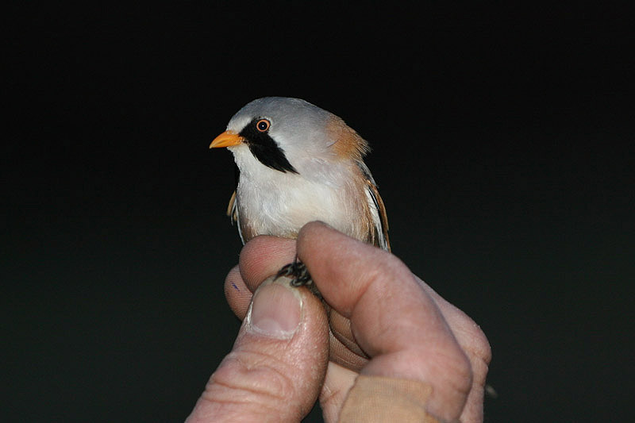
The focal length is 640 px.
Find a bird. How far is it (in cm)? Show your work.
Location: (300, 176)
Opposite edges: (233, 116), (389, 251)
Span in pixels = √((389 - 233)² + (251 - 116)²) = 206 px
Real span ≈ 5.9 cm
Depth = focal length × real span / span in pixels = 640 × 5.9 / 206 = 18.3 cm
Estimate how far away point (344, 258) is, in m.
0.146
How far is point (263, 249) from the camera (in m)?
0.173
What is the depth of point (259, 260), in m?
0.173
